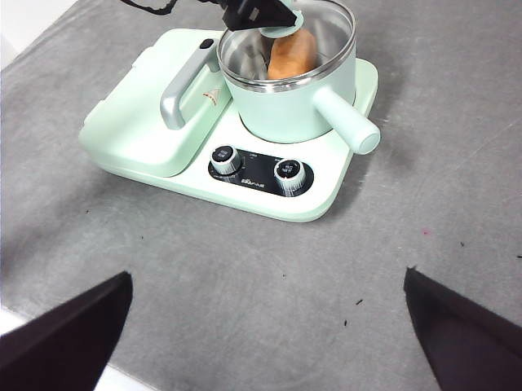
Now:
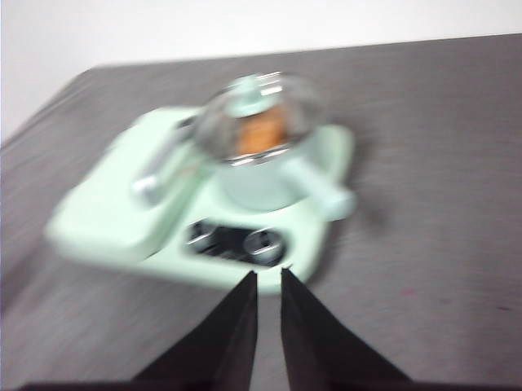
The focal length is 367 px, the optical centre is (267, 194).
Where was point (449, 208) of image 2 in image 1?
[475, 155]
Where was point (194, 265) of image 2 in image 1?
[218, 187]
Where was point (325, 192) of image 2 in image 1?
[355, 126]
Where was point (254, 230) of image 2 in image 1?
[276, 160]
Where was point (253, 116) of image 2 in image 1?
[285, 41]
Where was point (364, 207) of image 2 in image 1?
[388, 147]
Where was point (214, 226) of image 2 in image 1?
[238, 153]
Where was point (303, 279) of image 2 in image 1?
[320, 211]
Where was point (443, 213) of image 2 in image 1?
[468, 159]
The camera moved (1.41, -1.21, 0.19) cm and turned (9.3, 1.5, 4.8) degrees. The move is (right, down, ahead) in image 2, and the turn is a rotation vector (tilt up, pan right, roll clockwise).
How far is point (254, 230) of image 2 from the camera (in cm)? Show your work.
In image 1: (276, 160)
Lens distortion: small
With the camera's turn undone = (276, 160) rotated by (-9.3, -1.5, -4.8) degrees = (266, 219)
Parallax in x = 266 - 254 = 12 px
Pixels from centre = 266 - 267 = -1 px
Depth = (focal length * move right - pixels from centre * move ahead) / parallax = (367 * 1.41 - (-1) * 0.19) / 12 = (517.47 - (-0.19)) / 12 = 517.66 / 12 = 43.1 cm
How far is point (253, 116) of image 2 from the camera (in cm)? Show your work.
In image 1: (285, 41)
Lens distortion: small
With the camera's turn undone = (285, 41) rotated by (-9.3, -1.5, -4.8) degrees = (265, 107)
Parallax in x = 265 - 253 = 12 px
Pixels from centre = 265 - 267 = -2 px
Depth = (focal length * move right - pixels from centre * move ahead) / parallax = (367 * 1.41 - (-2) * 0.19) / 12 = (517.47 - (-0.38)) / 12 = 517.85 / 12 = 43.2 cm
